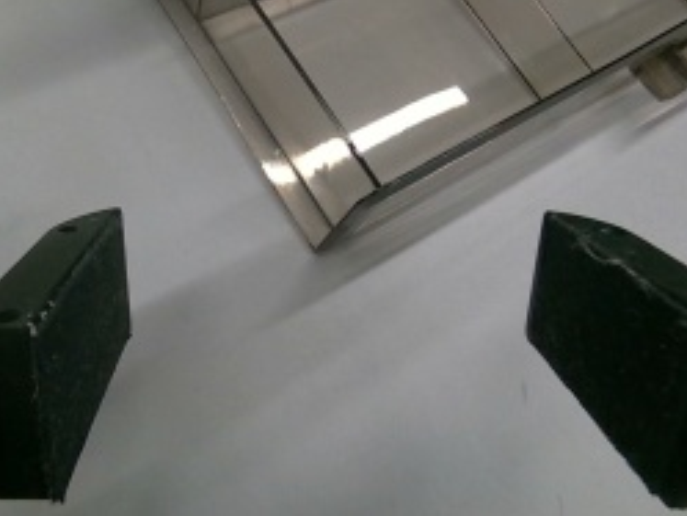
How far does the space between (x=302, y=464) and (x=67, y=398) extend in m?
0.061

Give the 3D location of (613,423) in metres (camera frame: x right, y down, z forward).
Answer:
(0.035, 0.022, 0.084)

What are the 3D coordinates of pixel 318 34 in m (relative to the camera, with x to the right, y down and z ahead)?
(-0.007, -0.058, 0.154)

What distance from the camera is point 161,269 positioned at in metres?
0.124

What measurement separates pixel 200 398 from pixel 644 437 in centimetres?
7.6

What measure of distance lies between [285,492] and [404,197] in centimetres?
6.4

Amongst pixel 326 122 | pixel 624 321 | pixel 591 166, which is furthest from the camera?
pixel 591 166

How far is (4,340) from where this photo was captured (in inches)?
2.36

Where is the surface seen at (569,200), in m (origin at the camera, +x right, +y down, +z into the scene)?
(0.057, -0.015, 0.159)

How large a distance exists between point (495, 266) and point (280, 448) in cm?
6.6

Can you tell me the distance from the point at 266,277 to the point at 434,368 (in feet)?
0.136

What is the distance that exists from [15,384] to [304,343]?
7.2 centimetres

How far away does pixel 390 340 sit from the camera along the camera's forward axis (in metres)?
0.133

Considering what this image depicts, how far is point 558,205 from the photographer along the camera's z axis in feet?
0.516

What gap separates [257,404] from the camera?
12.1 centimetres

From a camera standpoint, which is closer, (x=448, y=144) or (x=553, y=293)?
(x=553, y=293)

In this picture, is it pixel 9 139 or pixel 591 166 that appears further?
pixel 591 166

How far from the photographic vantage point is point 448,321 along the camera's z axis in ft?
0.454

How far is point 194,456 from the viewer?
0.114 m

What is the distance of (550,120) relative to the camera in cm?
15.8

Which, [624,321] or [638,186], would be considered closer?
[624,321]

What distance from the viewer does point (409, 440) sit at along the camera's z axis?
0.127 meters

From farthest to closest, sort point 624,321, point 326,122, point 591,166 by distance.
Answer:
point 591,166 → point 326,122 → point 624,321
